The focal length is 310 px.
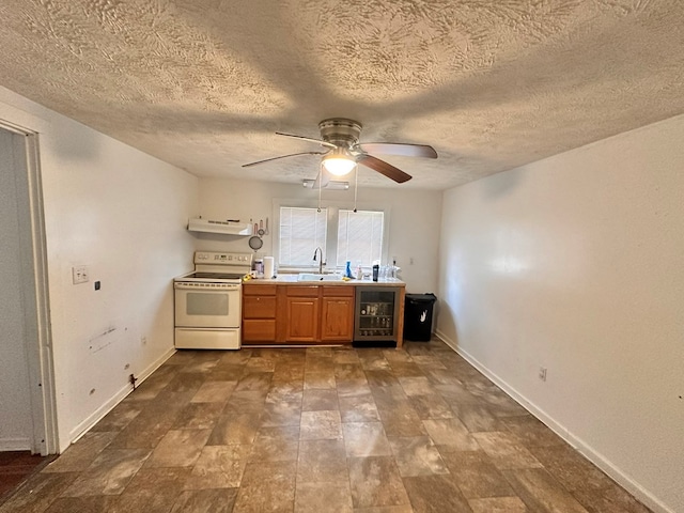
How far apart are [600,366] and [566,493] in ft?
2.80

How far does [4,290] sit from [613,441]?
4.09 m

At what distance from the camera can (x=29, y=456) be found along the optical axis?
2.04m

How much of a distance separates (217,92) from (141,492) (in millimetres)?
2321

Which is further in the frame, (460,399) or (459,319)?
(459,319)

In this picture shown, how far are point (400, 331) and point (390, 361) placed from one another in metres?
0.58

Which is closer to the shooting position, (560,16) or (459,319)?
(560,16)

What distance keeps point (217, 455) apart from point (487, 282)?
313cm

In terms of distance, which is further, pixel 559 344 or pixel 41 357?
pixel 559 344

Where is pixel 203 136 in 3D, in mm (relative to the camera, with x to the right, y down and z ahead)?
(-1093, -950, 2428)

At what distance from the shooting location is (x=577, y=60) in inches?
48.1

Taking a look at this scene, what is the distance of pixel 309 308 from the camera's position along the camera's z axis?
414 cm

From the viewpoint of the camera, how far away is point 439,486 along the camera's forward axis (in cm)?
191

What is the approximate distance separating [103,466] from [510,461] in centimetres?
272

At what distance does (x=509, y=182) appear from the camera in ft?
10.5

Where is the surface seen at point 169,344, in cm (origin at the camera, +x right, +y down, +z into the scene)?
(-210, 107, 374)

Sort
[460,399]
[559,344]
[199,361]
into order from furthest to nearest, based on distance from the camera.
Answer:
[199,361]
[460,399]
[559,344]

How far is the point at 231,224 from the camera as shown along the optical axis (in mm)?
4297

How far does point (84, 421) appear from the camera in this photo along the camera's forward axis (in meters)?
2.31

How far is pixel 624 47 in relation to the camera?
113cm

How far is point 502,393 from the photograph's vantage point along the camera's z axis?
309 cm

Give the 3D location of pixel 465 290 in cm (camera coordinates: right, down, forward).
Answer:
(165, 45, 410)

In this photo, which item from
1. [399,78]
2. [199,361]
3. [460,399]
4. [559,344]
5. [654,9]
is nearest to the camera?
[654,9]
